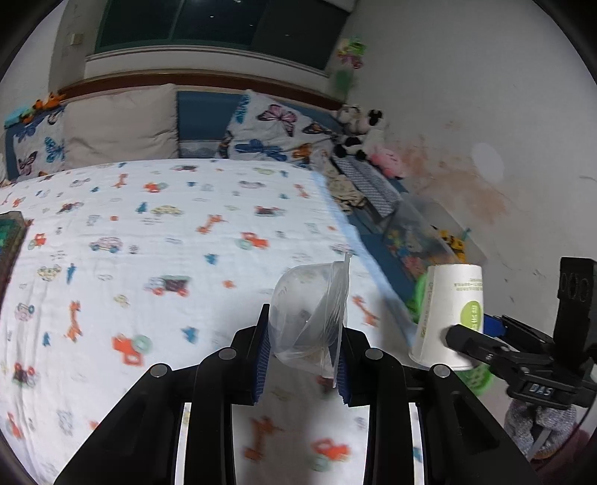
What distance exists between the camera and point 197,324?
219mm

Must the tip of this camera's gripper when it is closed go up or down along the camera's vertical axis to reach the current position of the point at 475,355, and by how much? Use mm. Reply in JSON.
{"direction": "down", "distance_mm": 38}

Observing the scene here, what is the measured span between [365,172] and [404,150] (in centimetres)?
29.0

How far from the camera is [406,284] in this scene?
0.855 meters

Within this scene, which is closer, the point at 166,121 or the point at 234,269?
the point at 234,269

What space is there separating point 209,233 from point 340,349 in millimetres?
273

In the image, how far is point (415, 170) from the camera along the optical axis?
1.074 meters

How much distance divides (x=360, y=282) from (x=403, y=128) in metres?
1.184

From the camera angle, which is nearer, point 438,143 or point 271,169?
point 271,169

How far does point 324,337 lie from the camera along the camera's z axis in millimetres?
104

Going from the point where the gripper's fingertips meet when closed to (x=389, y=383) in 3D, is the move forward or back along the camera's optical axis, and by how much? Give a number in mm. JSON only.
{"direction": "back", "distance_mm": 68}

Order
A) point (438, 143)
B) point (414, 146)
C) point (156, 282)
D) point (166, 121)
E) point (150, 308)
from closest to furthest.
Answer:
point (150, 308)
point (156, 282)
point (166, 121)
point (438, 143)
point (414, 146)

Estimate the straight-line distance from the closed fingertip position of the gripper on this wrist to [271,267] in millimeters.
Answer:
181

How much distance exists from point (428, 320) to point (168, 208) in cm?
37.2

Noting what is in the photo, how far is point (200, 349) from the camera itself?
0.203 metres

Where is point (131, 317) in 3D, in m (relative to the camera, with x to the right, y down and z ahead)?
(-0.178, 0.068, 0.192)

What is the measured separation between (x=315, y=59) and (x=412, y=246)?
5.972ft

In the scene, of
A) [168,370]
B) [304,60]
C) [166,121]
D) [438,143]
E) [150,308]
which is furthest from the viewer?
[304,60]

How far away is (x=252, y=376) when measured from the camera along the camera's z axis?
7.1 centimetres

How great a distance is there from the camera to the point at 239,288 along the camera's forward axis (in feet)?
0.882

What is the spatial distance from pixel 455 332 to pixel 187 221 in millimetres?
351

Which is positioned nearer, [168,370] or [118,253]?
[168,370]

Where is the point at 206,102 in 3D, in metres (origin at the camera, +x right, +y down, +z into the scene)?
(-0.447, -0.745, 0.886)

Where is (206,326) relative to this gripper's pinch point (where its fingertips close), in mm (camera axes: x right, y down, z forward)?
(-96, 42, 91)

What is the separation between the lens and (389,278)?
84.4cm

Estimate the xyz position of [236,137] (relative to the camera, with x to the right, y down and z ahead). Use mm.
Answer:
(-297, -559, 980)

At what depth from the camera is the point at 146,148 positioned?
0.763 meters
